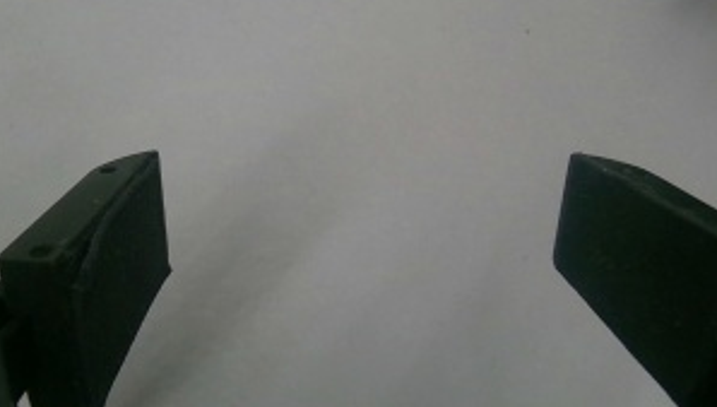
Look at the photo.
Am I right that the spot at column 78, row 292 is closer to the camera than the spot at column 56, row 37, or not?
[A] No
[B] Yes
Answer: B
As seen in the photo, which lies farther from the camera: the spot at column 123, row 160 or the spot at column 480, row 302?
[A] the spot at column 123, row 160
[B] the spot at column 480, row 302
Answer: B
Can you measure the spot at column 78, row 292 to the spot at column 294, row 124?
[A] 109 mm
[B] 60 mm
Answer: A
